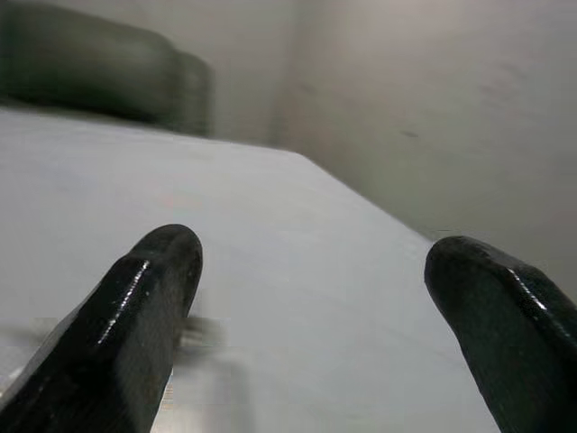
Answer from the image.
Point (548, 170) has a depth from the camera of 79.4 cm.
Point (490, 314) sits 7.5 cm from the camera.
The 3D distance between point (370, 336) and point (490, 314) comes to 24.8 cm.
Seen from the camera, point (458, 152) lies at a depth of 89.8 cm.
Out of point (497, 172) and point (345, 415), the one further from the camera is point (497, 172).
